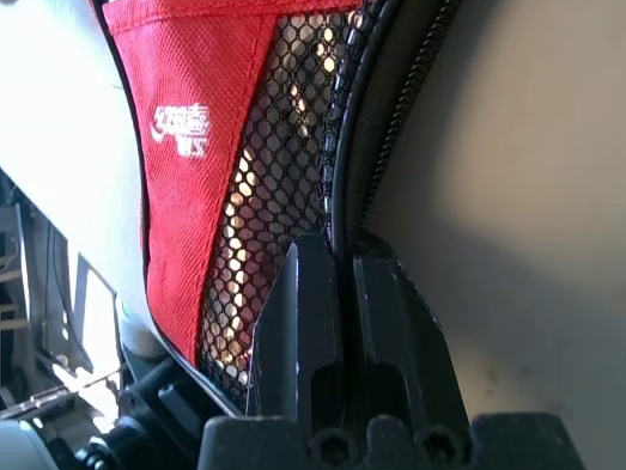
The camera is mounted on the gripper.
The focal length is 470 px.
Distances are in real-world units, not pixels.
- distance from the point at <291, 237> to the point at <430, 411>: 2.4 inches
- the point at <260, 37> camera distance: 4.5 inches
- lens-to-point at <430, 411> distance: 2.9 inches
- depth of the point at <291, 237>: 4.8 inches
- Distance (the point at <230, 342>, the point at <377, 163>): 2.7 inches
- the point at <335, 90> distance from lens: 4.1 inches
- lens-to-point at <515, 92> distance: 3.6 inches
- the point at <377, 163> observed depth: 4.2 inches
